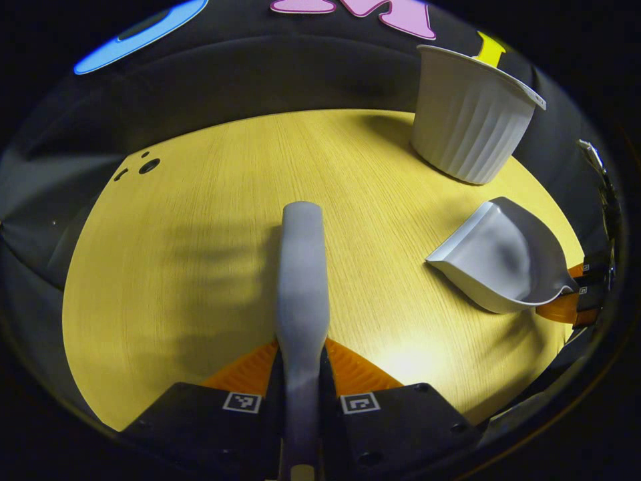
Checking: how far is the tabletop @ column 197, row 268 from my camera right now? I'd say 19.7 centimeters.
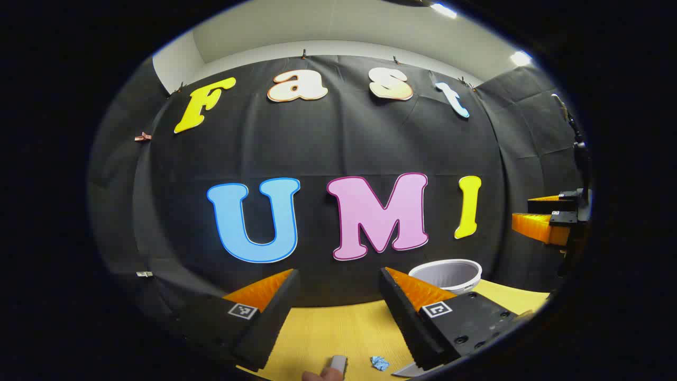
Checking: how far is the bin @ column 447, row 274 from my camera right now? I'd say 42.6 centimeters.
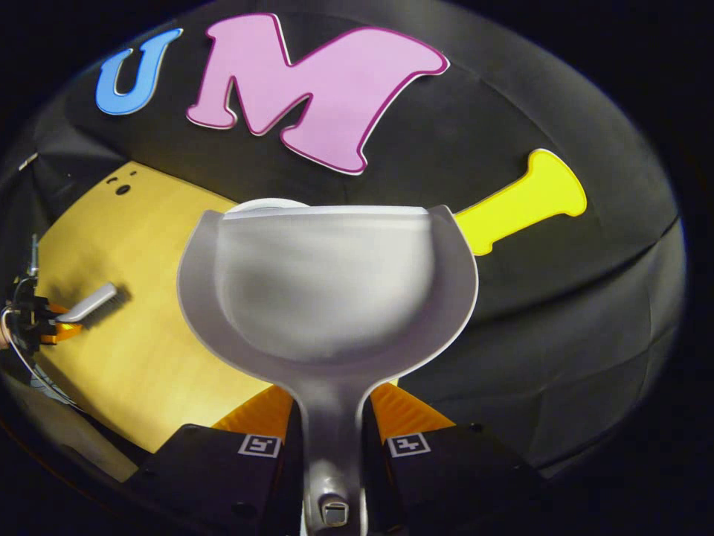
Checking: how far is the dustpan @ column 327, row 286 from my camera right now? I'd say 16.4 centimeters.
